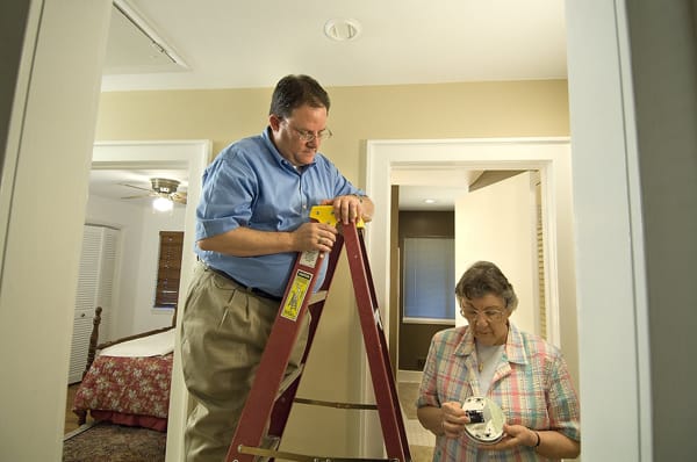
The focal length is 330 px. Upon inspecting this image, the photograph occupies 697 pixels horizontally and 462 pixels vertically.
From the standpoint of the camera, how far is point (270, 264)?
1048mm

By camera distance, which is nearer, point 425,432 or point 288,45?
point 288,45

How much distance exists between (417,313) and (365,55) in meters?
4.76

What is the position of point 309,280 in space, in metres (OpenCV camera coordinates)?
(-0.11, 0.14, 0.96)

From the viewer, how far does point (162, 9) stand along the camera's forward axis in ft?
4.15

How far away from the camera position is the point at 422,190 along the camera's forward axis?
4.38 m

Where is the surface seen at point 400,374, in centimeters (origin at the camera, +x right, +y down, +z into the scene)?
(79, 219, 506)

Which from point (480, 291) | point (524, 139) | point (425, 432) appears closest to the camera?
point (480, 291)

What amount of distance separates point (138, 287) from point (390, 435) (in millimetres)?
6243

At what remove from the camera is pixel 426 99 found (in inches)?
65.3

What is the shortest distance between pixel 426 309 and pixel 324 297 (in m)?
4.69

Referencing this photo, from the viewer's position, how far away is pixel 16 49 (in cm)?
42

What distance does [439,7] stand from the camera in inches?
47.3

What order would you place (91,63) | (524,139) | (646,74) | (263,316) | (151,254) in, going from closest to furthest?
(646,74), (91,63), (263,316), (524,139), (151,254)

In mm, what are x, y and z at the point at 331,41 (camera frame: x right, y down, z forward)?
(-71, -800, 1396)

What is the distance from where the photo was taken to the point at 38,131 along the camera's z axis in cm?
45

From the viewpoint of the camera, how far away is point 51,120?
46cm

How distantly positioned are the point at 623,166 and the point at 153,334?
5074 millimetres

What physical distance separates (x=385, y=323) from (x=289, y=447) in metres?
0.73

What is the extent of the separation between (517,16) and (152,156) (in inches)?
71.1

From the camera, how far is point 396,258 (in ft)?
12.8

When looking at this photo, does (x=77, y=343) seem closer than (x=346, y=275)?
No

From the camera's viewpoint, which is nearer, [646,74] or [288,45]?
[646,74]
